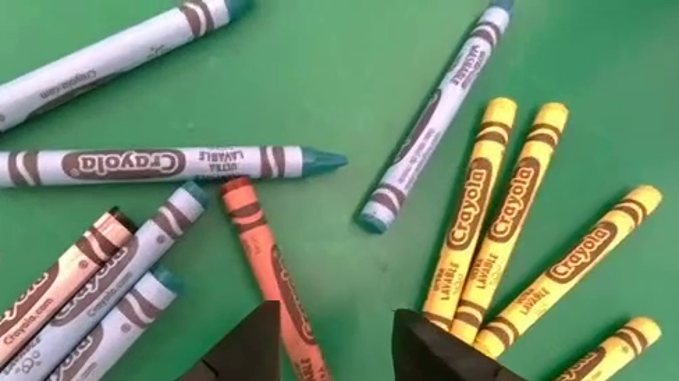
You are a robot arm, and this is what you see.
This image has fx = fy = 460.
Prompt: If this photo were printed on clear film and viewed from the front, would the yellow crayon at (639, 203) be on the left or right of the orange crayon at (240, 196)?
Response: Right

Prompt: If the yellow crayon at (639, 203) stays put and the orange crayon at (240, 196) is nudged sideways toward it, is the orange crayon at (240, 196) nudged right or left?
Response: Right

